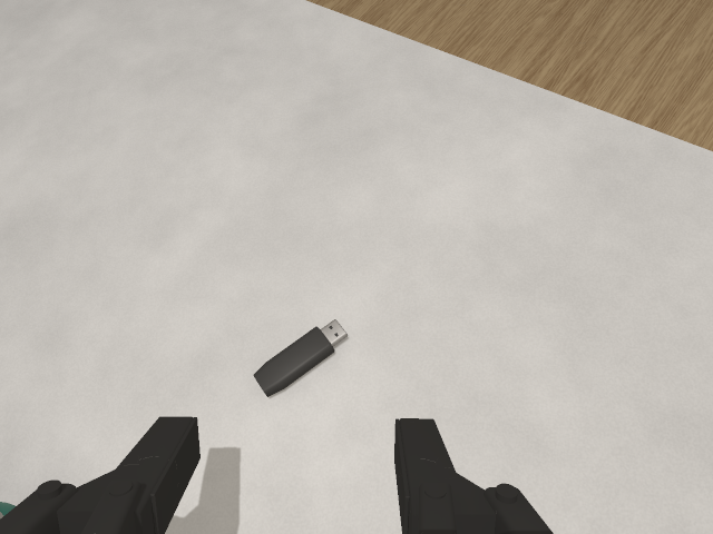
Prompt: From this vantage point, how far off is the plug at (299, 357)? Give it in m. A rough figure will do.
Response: 0.19 metres

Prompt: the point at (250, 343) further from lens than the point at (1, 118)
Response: no

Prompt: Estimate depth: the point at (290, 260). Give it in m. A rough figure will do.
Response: 0.21 metres

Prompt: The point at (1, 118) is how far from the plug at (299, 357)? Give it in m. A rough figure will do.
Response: 0.23 metres

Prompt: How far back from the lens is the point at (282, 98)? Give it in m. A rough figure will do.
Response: 0.26 metres

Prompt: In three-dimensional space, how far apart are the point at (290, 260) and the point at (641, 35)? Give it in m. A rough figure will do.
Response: 1.45 metres

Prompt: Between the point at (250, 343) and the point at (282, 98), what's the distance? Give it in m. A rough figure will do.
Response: 0.13 metres

